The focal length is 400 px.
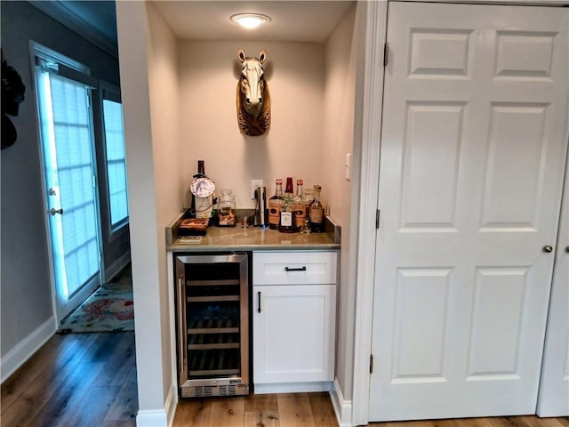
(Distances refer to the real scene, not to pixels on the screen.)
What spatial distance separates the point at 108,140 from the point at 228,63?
88.7 inches

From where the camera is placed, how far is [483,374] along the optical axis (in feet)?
6.88

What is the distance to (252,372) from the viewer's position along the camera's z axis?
2271mm

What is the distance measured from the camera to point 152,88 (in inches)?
70.9

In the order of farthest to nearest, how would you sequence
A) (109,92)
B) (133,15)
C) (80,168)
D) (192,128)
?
1. (109,92)
2. (80,168)
3. (192,128)
4. (133,15)

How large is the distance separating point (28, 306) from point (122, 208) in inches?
85.8

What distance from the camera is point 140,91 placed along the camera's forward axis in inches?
68.2

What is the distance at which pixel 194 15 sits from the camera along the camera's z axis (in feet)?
6.59

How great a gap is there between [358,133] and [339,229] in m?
0.53

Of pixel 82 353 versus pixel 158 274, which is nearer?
pixel 158 274

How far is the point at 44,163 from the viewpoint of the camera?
2.86m

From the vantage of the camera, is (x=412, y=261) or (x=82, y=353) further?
(x=82, y=353)

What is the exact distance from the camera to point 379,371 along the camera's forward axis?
2.04m

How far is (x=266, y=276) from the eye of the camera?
2.15m

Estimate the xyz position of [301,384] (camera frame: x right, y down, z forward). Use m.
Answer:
(0.10, 0.99, 2.34)

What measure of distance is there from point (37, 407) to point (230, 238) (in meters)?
1.37

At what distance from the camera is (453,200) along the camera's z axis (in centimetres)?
191

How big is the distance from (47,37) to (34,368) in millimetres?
2268

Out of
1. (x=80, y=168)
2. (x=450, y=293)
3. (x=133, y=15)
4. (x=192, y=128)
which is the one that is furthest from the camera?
(x=80, y=168)

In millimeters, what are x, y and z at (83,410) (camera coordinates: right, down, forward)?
(-1078, 1054, 2158)

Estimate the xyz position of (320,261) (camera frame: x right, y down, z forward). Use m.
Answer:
(0.19, 0.26, 2.17)

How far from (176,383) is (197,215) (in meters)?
0.96
